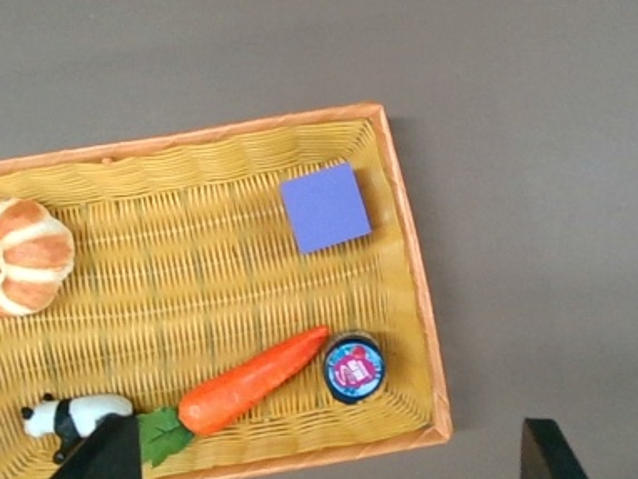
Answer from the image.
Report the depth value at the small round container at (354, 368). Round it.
Its depth is about 20 inches.
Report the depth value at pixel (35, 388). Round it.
Its depth is about 23 inches.
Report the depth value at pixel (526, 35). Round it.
Its depth is about 23 inches.
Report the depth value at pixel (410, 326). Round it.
Its depth is about 21 inches.
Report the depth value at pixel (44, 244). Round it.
Its depth is about 22 inches.
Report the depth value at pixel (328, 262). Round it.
Its depth is about 23 inches.
